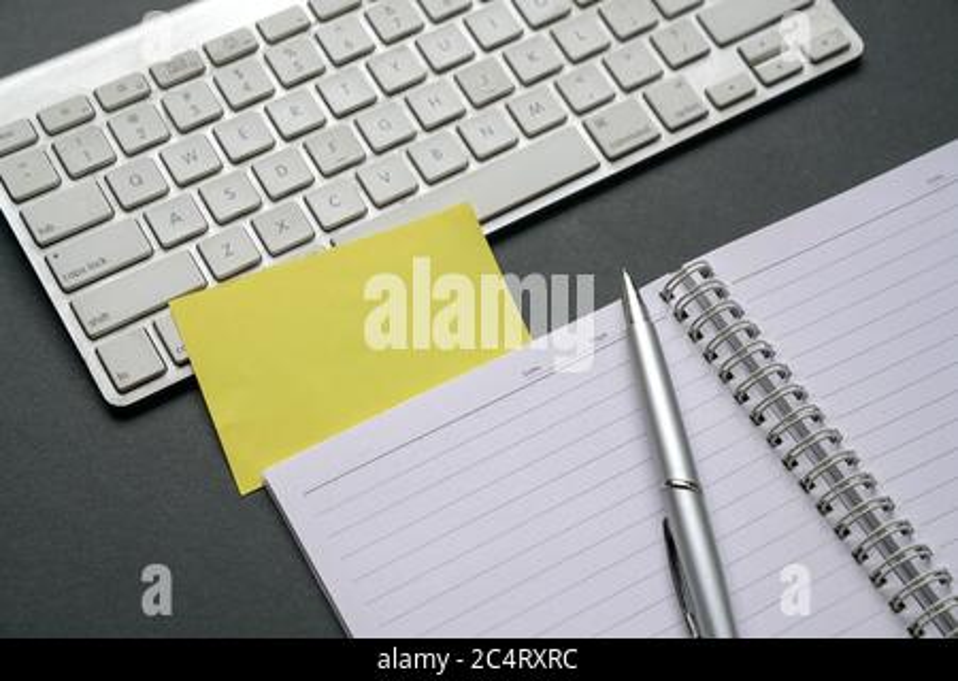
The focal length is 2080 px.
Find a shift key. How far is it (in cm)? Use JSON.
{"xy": [137, 294], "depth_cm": 64.6}
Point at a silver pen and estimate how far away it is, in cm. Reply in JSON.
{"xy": [678, 484], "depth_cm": 61.8}
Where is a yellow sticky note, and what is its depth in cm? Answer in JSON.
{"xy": [343, 335], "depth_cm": 65.2}
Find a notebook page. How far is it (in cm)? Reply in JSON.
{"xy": [556, 509], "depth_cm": 62.2}
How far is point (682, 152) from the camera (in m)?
0.690
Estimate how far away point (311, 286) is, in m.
0.655
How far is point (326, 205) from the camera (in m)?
0.663
